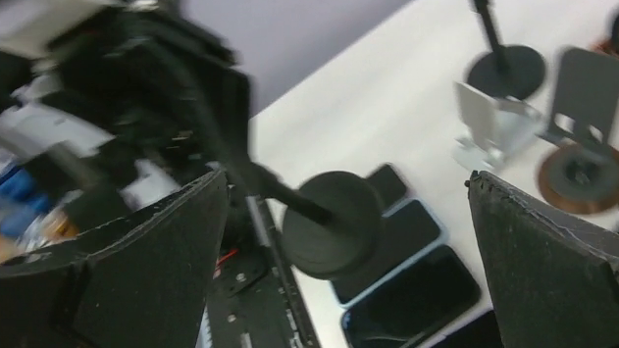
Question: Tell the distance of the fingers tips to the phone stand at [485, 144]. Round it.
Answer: 0.40 m

